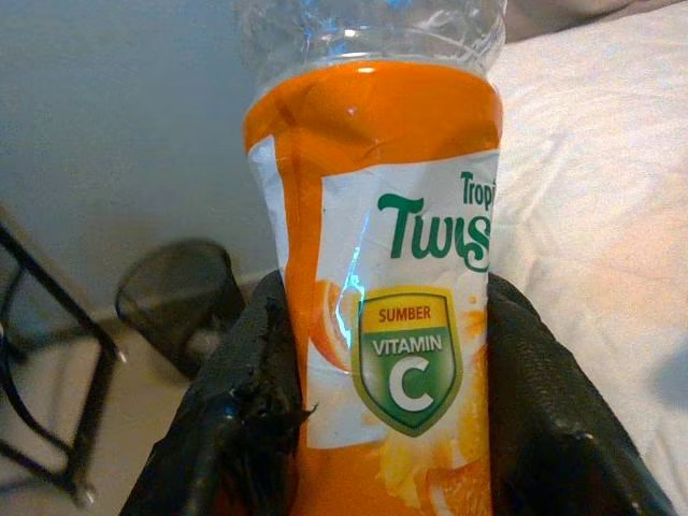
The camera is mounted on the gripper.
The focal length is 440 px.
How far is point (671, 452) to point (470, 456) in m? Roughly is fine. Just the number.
0.27
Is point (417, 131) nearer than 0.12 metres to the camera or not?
yes
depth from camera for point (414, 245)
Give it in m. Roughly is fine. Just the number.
0.07
